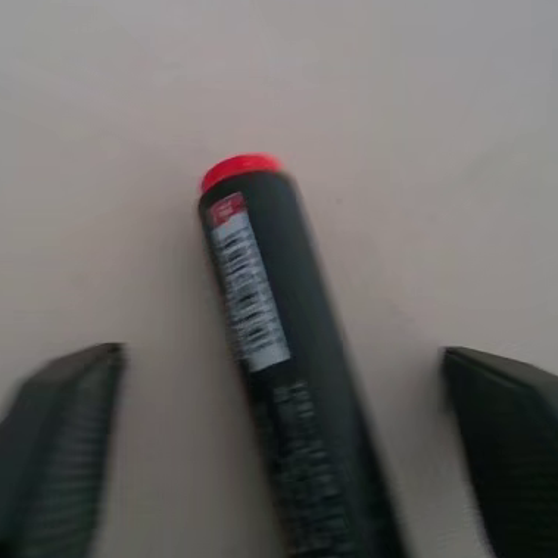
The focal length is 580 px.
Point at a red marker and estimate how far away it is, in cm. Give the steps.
Pixel: (280, 407)
Endpoints: (256, 436), (361, 405)
Apparent size = sqrt((361 - 256)^2 + (436 - 405)^2) = 109 px
Actual size: about 1.6 cm
Depth = focal length * actual size / apparent size = 580 * 1.6 / 109 = 8.5 cm
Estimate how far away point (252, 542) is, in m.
0.09
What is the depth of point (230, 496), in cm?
9.4
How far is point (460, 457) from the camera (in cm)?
9.5
